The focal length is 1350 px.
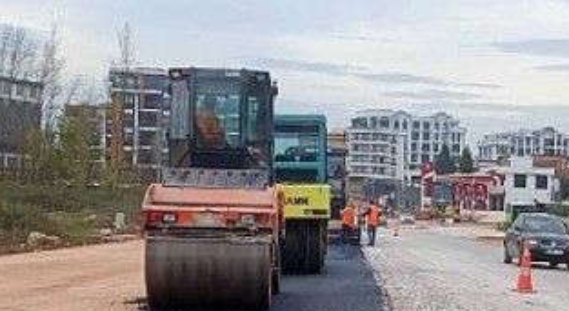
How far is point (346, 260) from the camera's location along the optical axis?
35898mm

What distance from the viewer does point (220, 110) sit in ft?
67.7

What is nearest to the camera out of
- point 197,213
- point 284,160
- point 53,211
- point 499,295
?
point 197,213

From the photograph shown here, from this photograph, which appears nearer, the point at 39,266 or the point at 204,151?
the point at 204,151

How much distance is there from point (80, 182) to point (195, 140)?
1958 inches

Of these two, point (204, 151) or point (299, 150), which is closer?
point (204, 151)

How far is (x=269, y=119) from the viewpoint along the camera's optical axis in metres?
20.9

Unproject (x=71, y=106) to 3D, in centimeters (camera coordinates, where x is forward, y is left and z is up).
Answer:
(7059, 1101, 254)

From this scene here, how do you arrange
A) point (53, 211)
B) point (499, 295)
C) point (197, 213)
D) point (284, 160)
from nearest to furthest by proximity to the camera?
point (197, 213) < point (499, 295) < point (284, 160) < point (53, 211)

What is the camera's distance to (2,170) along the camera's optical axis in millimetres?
67861

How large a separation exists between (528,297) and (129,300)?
279 inches

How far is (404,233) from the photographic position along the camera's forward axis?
78.3 metres

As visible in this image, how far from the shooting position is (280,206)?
68.4ft

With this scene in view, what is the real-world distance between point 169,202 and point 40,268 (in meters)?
13.2

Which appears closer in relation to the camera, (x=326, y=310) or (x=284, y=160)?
(x=326, y=310)

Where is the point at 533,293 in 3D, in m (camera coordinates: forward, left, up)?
(24.51, -4.55, -2.53)

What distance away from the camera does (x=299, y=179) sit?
29.4m

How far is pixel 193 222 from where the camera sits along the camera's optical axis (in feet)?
59.4

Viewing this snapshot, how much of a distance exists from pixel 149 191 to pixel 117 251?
22.0 m

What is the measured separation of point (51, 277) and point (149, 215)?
32.6 feet

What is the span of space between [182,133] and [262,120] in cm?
126

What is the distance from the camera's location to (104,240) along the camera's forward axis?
4854cm

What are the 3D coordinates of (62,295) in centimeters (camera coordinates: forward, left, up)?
(2277, 371, -234)
